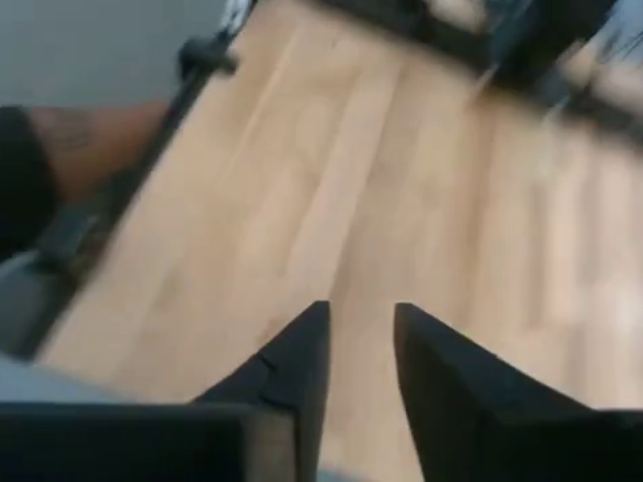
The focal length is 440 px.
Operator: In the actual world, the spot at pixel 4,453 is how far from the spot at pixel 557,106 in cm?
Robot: The estimated distance from the spot at pixel 557,106 to the spot at pixel 4,453 is 68.8 cm.
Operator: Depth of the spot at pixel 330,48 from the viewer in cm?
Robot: The z-distance from the camera to the spot at pixel 330,48 is 54.3 cm.
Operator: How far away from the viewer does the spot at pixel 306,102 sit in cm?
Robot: Relative to the camera, the spot at pixel 306,102 sits at a depth of 49.6 cm.
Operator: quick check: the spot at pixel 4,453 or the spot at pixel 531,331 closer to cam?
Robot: Comparing the spot at pixel 4,453 and the spot at pixel 531,331, the smaller distance from the camera belongs to the spot at pixel 4,453.
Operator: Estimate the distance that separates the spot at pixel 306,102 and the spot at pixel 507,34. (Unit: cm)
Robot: Taking depth into account, the spot at pixel 306,102 and the spot at pixel 507,34 are 31.6 cm apart.
